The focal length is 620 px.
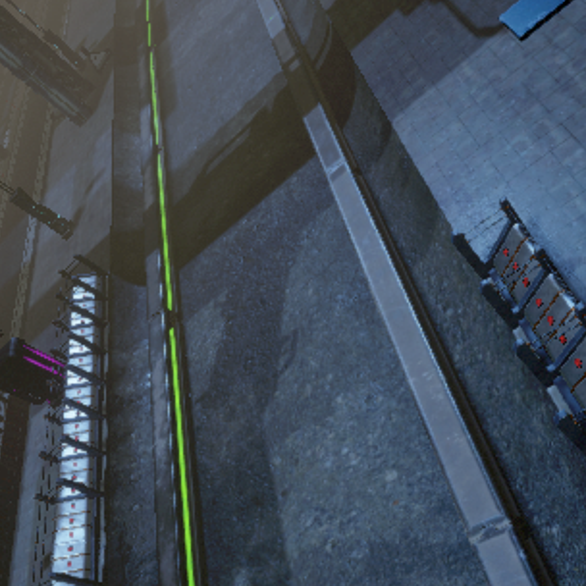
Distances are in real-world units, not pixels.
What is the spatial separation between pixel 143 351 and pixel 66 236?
874cm

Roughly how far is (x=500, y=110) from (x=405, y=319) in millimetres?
4487

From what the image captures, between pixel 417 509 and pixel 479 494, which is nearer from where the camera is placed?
pixel 479 494

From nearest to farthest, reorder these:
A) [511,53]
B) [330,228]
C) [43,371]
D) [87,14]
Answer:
1. [511,53]
2. [330,228]
3. [43,371]
4. [87,14]

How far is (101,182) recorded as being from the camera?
25.6m

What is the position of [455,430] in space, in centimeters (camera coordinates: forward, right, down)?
(982, 264, 227)

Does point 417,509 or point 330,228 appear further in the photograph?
point 330,228

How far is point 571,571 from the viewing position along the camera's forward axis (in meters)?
8.19

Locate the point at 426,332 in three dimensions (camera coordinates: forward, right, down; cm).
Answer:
(1144, 247, 79)

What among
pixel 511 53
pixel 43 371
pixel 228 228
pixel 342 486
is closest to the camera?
pixel 342 486

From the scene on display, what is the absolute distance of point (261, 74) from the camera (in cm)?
2343

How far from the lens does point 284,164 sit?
1913 centimetres

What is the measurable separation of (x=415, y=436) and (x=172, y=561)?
5.79m

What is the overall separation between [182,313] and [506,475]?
11.5 metres

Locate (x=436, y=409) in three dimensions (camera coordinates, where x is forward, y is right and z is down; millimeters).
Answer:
(10274, 2422, 2014)

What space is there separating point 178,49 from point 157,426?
2166cm

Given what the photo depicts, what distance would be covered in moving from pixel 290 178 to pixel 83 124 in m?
16.9

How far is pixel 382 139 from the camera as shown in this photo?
15779 mm

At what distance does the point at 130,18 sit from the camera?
38170mm

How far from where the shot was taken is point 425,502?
33.7 ft

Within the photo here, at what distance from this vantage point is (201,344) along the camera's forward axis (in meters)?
17.1

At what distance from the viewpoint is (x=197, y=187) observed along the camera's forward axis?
22184 millimetres
